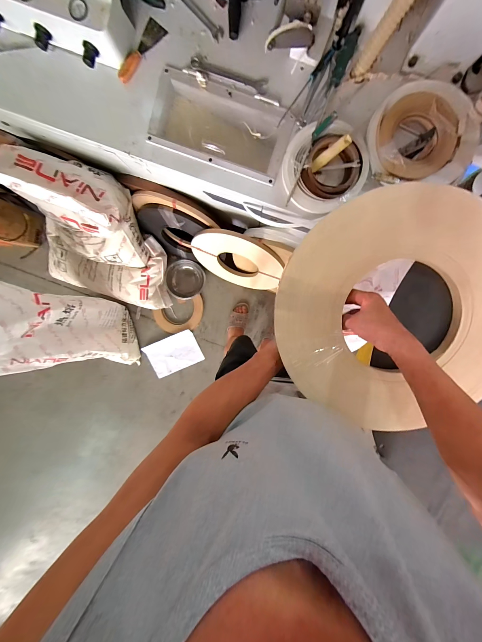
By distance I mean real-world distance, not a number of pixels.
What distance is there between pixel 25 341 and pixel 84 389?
2.104 feet

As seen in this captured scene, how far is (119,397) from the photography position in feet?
4.90

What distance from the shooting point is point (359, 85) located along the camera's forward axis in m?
0.63

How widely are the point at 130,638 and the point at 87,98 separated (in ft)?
3.38

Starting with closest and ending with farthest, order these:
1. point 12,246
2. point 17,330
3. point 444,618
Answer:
point 444,618, point 17,330, point 12,246

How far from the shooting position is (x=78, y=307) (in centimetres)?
103.9

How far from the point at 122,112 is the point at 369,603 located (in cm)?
99.9

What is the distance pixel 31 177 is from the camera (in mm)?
773

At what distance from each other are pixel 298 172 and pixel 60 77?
2.301 ft

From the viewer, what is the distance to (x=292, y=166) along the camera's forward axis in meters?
0.66

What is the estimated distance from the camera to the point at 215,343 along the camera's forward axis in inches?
54.54

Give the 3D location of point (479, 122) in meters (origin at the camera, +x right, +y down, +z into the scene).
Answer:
(0.596, -0.497, 0.606)

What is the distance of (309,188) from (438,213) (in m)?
0.38

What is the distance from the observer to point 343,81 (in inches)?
25.27

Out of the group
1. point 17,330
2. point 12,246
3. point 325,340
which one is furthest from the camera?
point 12,246

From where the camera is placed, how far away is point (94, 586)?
0.539ft

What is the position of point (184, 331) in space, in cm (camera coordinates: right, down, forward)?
(-31.4, 5.9, 134.1)

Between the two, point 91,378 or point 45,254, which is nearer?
point 45,254

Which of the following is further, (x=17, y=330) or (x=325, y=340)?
(x=17, y=330)

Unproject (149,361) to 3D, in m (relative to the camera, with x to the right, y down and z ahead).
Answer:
(-0.524, 0.235, 1.387)

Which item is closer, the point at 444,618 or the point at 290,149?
the point at 444,618

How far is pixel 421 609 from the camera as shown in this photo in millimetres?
146

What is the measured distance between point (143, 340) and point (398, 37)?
1.48m
